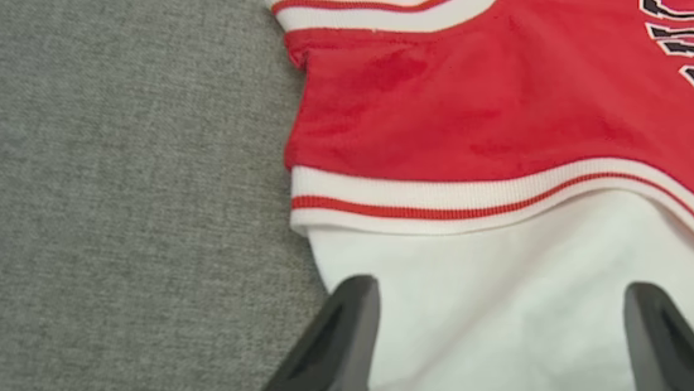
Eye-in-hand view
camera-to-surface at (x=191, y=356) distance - 13.4 centimeters
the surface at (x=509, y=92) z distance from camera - 18.3 centimeters
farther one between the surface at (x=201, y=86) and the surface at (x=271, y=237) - The surface at (x=201, y=86)
